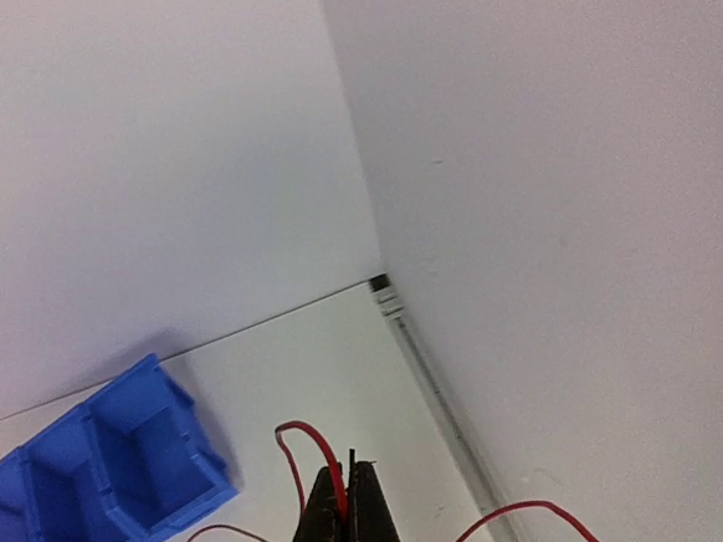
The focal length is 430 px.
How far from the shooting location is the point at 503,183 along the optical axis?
0.259 meters

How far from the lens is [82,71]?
1.267ft

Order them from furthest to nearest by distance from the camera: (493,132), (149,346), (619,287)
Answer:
1. (149,346)
2. (493,132)
3. (619,287)

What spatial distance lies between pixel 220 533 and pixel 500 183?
56.4 centimetres

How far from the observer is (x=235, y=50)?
44.3cm

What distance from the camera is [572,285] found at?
224 mm

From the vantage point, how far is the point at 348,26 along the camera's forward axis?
0.409 m

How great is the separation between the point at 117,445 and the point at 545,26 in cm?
72.4

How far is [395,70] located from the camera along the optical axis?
348 mm

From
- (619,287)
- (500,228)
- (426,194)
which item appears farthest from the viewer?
(426,194)

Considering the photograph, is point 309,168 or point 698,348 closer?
point 698,348

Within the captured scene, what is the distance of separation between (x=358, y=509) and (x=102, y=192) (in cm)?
56.6

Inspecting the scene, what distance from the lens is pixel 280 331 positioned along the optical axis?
729 millimetres

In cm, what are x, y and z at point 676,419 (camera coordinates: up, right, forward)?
(-7.2, 15.3, 16.0)

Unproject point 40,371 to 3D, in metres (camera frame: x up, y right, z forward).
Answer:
(-0.196, -0.616, 0.646)

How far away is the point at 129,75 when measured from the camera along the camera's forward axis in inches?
16.26

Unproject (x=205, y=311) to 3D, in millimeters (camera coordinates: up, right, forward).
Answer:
(-70, -266, 696)

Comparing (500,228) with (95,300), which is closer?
(500,228)

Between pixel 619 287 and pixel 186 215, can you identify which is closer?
pixel 619 287

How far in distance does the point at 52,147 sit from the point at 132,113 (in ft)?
0.386

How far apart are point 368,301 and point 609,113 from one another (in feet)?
1.997

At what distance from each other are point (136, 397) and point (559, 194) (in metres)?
0.661

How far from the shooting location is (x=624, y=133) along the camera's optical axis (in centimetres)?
14.5
